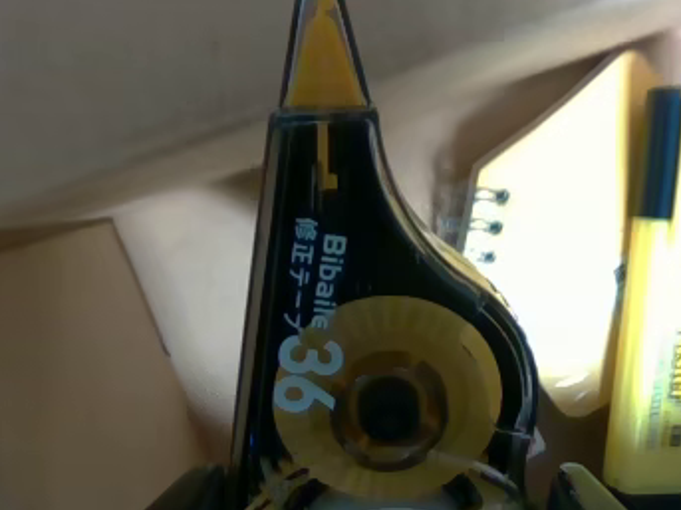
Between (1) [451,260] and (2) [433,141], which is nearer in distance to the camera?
(1) [451,260]

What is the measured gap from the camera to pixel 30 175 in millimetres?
87

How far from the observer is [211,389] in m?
0.19

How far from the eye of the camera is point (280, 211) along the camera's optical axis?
72mm

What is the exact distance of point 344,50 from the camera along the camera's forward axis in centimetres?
6.9

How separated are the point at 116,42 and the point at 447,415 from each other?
6.4 cm

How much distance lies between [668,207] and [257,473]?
12.9cm

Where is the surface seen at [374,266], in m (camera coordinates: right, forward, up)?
(0.004, 0.072, -0.001)

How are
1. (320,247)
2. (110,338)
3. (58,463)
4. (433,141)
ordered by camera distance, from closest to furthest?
(320,247), (58,463), (110,338), (433,141)

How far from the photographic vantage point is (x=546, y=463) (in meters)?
0.19

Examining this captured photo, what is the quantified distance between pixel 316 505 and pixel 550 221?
115mm

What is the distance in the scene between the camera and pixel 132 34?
8.6 cm

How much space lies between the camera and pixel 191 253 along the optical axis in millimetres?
184

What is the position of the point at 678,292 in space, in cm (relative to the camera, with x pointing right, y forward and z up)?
(8.7, 16.0, -1.0)

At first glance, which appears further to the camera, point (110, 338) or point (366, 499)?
point (110, 338)

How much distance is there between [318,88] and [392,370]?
0.03 metres

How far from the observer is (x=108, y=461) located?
0.427 ft

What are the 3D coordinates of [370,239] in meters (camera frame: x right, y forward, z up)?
(0.003, 0.072, 0.002)

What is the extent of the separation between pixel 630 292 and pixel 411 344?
0.381 feet

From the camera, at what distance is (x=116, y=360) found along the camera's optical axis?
151 mm

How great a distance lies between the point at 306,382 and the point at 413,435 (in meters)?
0.01

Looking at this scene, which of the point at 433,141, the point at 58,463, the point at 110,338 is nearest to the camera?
the point at 58,463

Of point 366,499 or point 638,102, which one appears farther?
point 638,102
